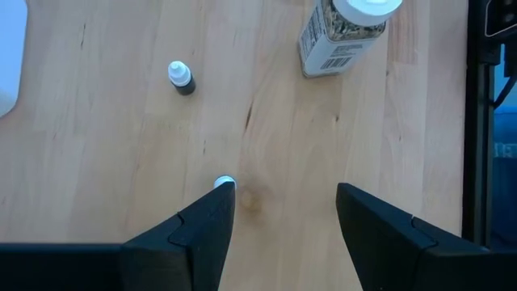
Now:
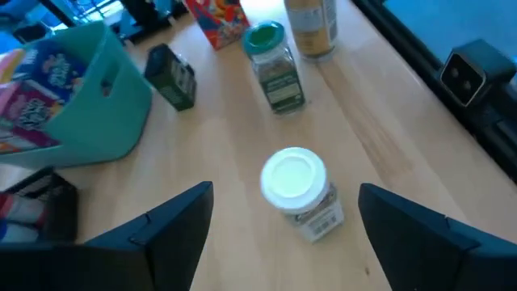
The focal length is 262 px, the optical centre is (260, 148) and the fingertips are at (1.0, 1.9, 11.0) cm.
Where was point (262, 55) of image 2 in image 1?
out of view
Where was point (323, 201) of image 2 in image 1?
[369, 30]
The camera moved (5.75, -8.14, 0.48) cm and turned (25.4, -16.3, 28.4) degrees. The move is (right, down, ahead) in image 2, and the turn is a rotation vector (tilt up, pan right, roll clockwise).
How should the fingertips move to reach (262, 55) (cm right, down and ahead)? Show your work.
In image 1: out of view, so can't triangulate
Depth by eye ≈ 25.3 cm
Right of the camera = (x − centre x) × depth ÷ focal length = (262 − 260) × 25.3 ÷ 262 = 0.2 cm
Down from the camera = (y − centre y) × depth ÷ focal length = (55 − 148) × 25.3 ÷ 262 = -9.0 cm
Offset = (right, down, depth) − fingertips = (0.2, -9.0, 25.3) − (1.0, 1.9, 11.0) = (-0.8, -10.9, 14.3) cm
Between the fingers? no
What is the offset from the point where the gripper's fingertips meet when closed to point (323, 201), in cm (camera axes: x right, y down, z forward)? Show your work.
In image 1: (369, 30)
Lens distortion: small
Without the rotation = (369, 30) rotated by (-25.4, 16.3, -28.4) degrees = (399, 88)
Parallax in y = 88 − 201 = -113 px
Pixels from centre = 88 − 148 = -60 px
Depth = (focal length × move down − pixels from centre × move ahead) ÷ parallax = (262 × (-8.14) − (-60) × 0.48) ÷ (-113) = (-2132.68 − (-28.8)) ÷ (-113) = -2103.88 ÷ (-113) = 18.6 cm
Right of the camera = (x − centre x) × depth ÷ focal length = (323 − 260) × 18.6 ÷ 262 = 4.5 cm
Down from the camera = (y − centre y) × depth ÷ focal length = (201 − 148) × 18.6 ÷ 262 = 3.8 cm
Offset = (right, down, depth) − fingertips = (4.5, 3.8, 18.6) − (1.0, 1.9, 11.0) = (3.5, 1.9, 7.6) cm
Between the fingers? no
